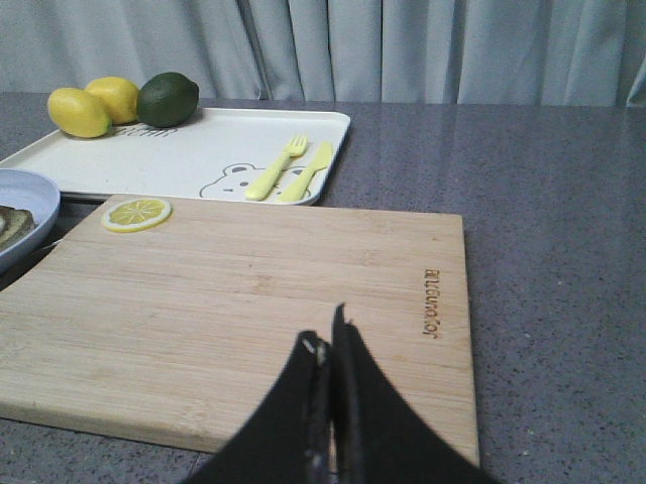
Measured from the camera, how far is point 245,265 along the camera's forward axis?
1.232 ft

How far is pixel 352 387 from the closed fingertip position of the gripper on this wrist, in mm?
32

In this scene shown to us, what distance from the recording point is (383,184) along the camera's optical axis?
52.1 cm

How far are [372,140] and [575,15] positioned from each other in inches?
12.38

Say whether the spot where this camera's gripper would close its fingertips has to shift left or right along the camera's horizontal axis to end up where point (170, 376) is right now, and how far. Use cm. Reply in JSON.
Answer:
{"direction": "left", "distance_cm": 8.9}

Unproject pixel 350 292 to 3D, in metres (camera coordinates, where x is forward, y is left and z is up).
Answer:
(0.342, -0.021, -0.043)

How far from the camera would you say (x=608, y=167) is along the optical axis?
1.741 ft

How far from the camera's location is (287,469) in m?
0.064

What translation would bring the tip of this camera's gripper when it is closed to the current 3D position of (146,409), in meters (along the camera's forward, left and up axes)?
(0.152, 0.096, -0.064)

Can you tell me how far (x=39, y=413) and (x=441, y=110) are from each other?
0.607 meters

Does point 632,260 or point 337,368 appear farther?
point 632,260

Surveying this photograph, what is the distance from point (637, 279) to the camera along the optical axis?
14.55 inches

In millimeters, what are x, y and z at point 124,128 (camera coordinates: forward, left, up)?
(679, 265, 138)

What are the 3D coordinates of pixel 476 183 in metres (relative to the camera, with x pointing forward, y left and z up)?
(0.512, -0.162, 0.049)

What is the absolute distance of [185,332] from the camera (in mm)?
317

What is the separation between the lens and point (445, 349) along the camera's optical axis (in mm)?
295

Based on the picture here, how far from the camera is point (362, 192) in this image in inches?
19.94

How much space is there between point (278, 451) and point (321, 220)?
36.0 centimetres

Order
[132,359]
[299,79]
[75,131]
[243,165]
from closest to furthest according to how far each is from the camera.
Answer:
[132,359], [243,165], [75,131], [299,79]

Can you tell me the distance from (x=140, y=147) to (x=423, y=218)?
38.0cm

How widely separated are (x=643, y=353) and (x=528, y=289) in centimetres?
8.0

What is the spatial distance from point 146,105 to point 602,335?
0.572 m

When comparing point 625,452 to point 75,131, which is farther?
point 75,131

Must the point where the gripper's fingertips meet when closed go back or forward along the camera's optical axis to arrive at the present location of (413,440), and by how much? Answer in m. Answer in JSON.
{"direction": "back", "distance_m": 0.046}

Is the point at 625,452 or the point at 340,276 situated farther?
the point at 340,276

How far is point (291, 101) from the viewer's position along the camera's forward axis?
0.776 metres

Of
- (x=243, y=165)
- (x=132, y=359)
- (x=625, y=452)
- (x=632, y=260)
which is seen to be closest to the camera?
(x=625, y=452)
